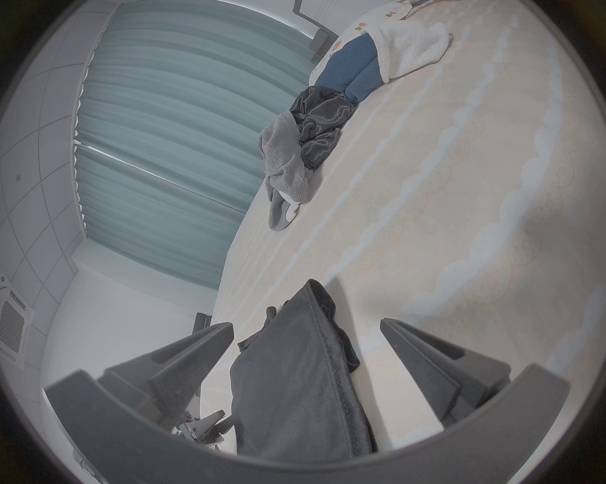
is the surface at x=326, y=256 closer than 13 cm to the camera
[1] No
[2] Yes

[1]

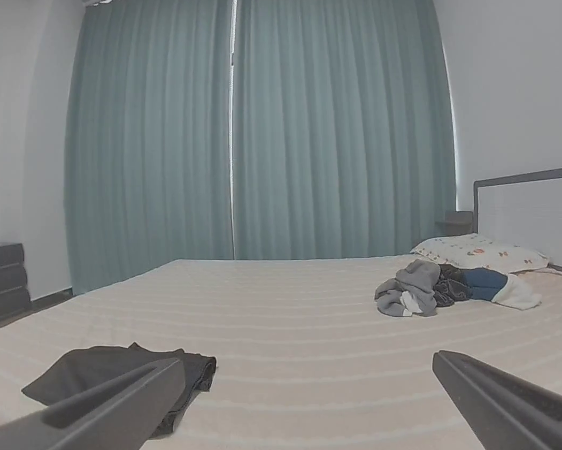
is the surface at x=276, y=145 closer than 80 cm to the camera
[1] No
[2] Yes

[1]

